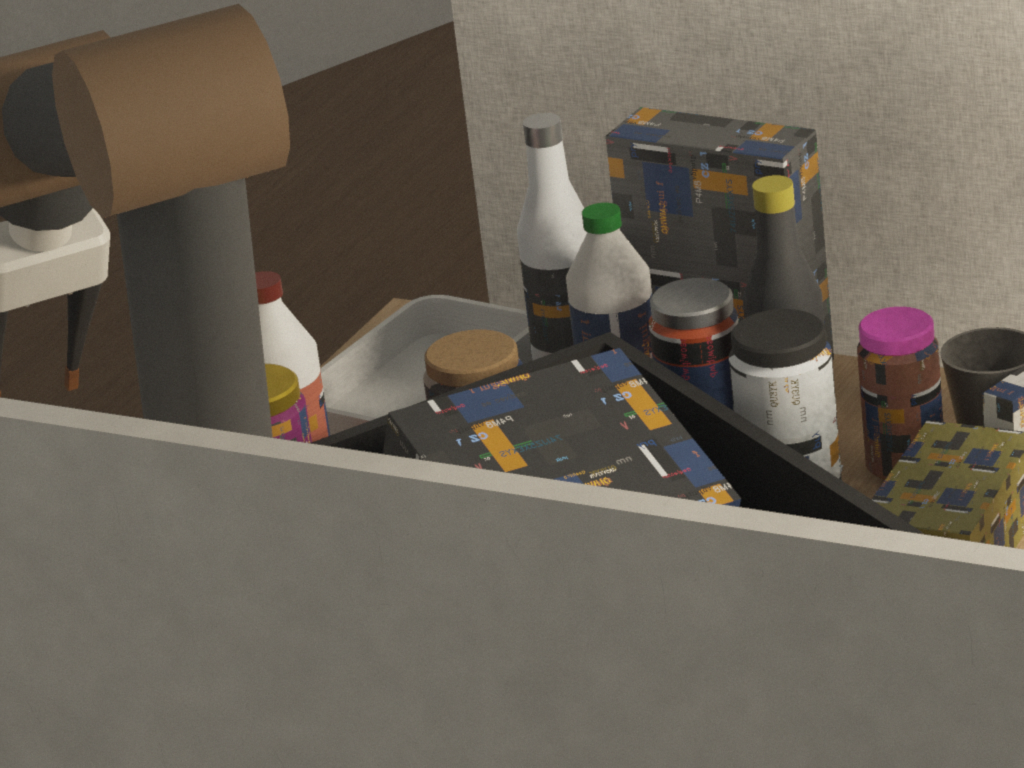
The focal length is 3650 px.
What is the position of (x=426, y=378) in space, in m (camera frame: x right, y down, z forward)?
(-0.066, -0.004, 2.816)

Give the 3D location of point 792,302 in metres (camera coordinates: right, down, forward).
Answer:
(0.210, -0.061, 2.728)

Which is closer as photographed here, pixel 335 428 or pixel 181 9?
pixel 335 428

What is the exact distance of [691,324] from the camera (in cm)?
276.2

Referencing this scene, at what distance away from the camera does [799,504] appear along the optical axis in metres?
2.57

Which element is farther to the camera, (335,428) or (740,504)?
(335,428)

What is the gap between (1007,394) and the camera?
2.69 metres

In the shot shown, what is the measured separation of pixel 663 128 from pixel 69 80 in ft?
2.85

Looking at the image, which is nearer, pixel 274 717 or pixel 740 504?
pixel 274 717

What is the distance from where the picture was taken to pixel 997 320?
309.8 centimetres

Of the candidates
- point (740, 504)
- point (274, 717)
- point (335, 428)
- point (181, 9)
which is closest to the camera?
point (274, 717)

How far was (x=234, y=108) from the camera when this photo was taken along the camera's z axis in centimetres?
210.1

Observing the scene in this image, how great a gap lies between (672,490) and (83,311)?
1.525 feet

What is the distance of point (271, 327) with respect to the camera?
2.74 metres

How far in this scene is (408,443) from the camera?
2558mm

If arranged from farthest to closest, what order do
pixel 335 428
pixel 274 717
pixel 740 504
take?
pixel 335 428 > pixel 740 504 > pixel 274 717

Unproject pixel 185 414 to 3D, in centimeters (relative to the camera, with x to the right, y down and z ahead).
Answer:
(-19.8, 1.9, 222.0)

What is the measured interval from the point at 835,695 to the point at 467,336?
37.21 inches

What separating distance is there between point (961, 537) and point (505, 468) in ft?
1.06

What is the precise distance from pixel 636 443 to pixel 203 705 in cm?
52.9

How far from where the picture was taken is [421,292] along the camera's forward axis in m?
5.07

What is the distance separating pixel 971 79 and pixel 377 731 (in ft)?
3.63

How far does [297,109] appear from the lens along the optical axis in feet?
18.68
